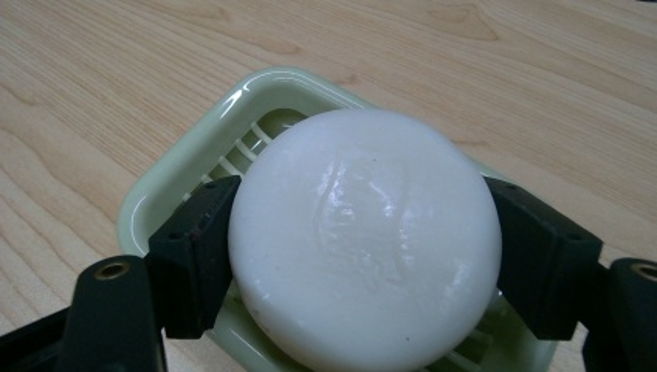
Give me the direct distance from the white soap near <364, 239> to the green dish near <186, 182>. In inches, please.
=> 2.7 inches
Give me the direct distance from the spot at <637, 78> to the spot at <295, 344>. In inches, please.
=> 7.7 inches
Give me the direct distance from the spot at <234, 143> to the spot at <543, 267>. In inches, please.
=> 3.9 inches
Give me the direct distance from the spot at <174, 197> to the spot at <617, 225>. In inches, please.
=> 6.4 inches
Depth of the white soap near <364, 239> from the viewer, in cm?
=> 6.9 centimeters
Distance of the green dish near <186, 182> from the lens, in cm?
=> 11.1 centimeters
